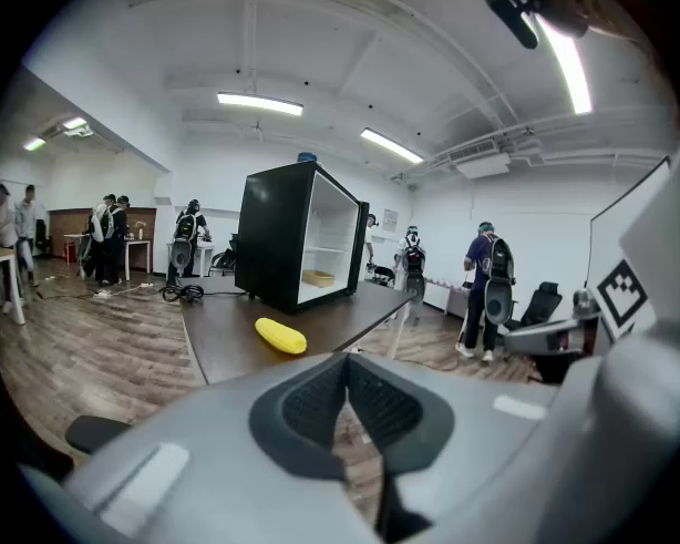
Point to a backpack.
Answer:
[488,285]

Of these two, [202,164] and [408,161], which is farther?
[408,161]

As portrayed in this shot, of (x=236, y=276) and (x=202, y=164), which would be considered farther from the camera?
(x=202, y=164)

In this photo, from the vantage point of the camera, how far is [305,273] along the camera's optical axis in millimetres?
782

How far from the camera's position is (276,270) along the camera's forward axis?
546 millimetres

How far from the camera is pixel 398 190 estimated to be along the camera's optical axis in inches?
174.96

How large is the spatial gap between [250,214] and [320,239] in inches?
15.92

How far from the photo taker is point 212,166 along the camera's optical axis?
264.6 centimetres

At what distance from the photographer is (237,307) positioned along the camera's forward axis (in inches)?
20.54

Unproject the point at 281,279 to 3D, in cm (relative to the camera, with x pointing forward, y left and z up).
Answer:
(53.7, 19.2, -2.6)

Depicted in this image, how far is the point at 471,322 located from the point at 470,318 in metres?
0.058

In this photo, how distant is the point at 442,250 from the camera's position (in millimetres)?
3728

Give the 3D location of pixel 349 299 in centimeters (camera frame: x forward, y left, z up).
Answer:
(82.3, -4.7, -13.8)

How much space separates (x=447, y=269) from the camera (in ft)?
11.693

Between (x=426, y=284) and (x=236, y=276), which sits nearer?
(x=236, y=276)

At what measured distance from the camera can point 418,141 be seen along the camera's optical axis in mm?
2780

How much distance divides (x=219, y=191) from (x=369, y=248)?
3.291 meters

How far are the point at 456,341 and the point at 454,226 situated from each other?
2731 millimetres
